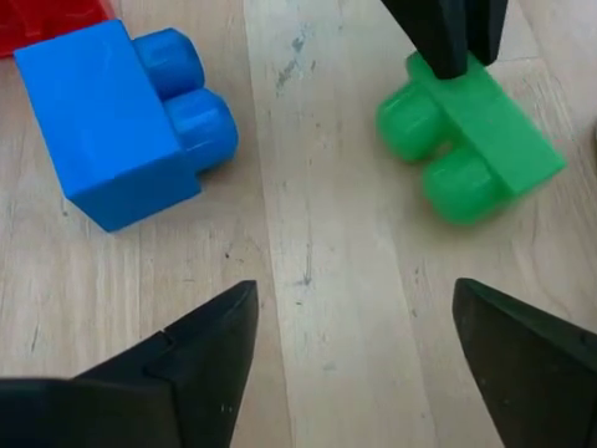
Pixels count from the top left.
Prompt: Please tell me the depth of the blue block near [116, 118] as seen from the camera. In centimetres, please. Digits only.
Response: 13.5

Prompt: Pixel [592, 365] is how far from the camera (centimetres)? Digits only.
Response: 5.8

Prompt: Can you see whether pixel [92, 87] or pixel [573, 410] is farther from the camera?
Response: pixel [92, 87]

Prompt: Find the distance between pixel [222, 123] and the camera. In centimetres, please. Digits only.
Response: 14.5

Prompt: Distance of pixel [357, 110] from the lens (centimetres)? Digits only.
Response: 17.7

